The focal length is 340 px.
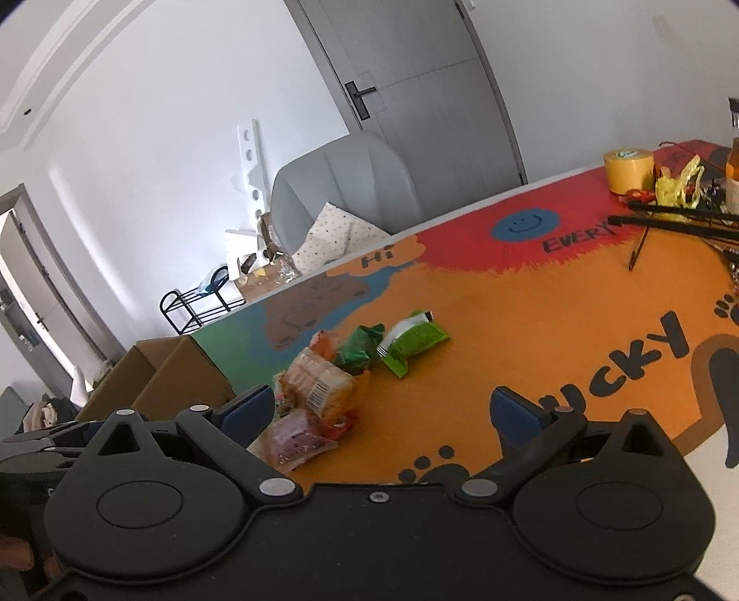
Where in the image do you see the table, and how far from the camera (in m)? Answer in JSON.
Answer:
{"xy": [532, 324], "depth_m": 0.277}

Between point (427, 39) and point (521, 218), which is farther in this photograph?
point (427, 39)

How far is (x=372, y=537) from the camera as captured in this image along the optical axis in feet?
0.15

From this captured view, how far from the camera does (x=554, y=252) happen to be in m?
0.34

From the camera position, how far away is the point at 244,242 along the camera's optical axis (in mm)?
1772

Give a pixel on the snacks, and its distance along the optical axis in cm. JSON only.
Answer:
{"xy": [319, 393], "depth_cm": 24.8}

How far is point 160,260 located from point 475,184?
2.19 metres

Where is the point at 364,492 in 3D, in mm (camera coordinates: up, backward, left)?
(-34, -56, 3)

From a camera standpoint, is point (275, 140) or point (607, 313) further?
point (275, 140)

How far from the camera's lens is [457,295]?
356 mm

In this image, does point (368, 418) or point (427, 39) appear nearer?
point (368, 418)

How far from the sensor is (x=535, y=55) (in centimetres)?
101.2

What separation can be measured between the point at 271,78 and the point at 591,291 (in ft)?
6.38

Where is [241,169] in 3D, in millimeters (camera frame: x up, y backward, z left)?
(796, -1799, 814)

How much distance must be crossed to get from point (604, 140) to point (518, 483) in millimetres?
1259

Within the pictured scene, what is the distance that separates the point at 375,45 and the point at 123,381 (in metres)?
1.89

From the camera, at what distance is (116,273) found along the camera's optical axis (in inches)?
83.71

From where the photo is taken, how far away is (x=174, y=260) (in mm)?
2092

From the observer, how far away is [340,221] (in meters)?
1.07
